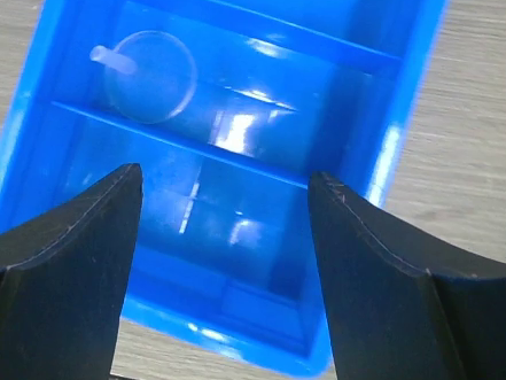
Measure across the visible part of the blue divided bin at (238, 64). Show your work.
True size ≈ 19.4 cm
Edge pixels: (46, 1), (406, 120)
Size in pixels = √((406 − 46)² + (120 − 1)²) = 379 px
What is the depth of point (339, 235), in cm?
11.0
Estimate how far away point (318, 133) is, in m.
0.304
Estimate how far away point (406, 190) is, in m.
0.303
